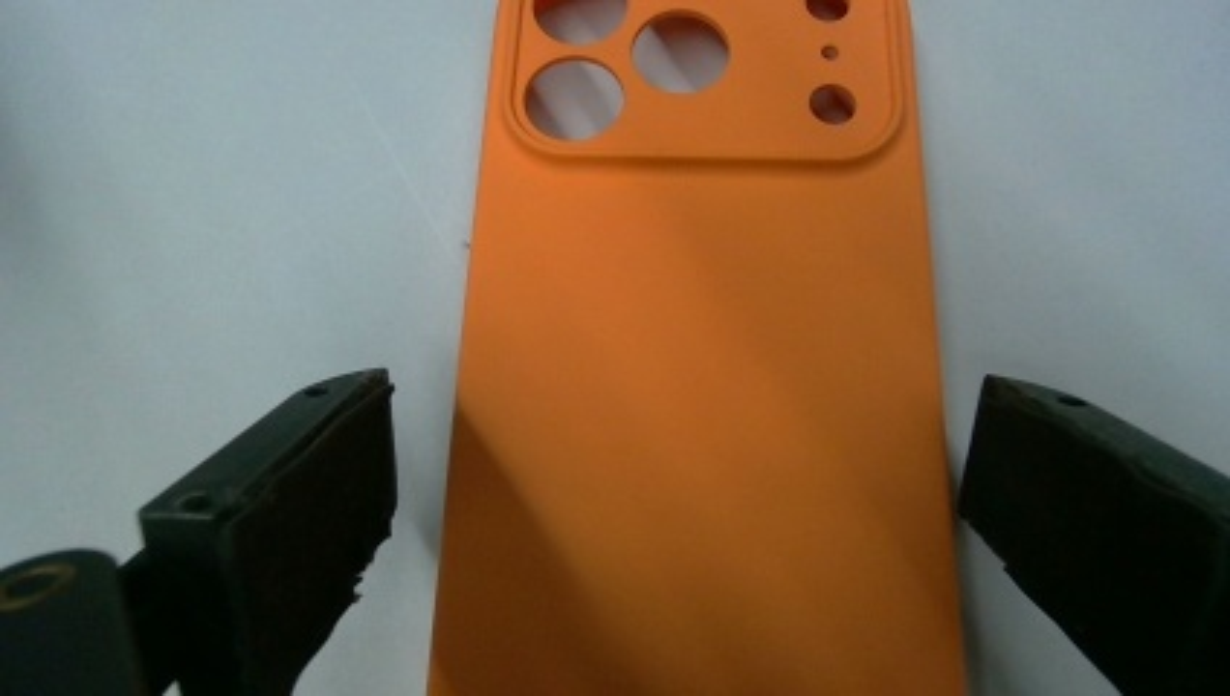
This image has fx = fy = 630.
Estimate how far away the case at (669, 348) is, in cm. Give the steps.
Real size: about 7.3 cm
Endpoints: (462, 348), (935, 348)
Size in the image = 935 - 462 = 473 px
Depth = focal length * real size / size in the image = 630 * 7.3 / 473 = 9.7 cm
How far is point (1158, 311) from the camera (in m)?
0.105
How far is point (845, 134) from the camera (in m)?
0.103
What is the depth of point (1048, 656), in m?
0.093
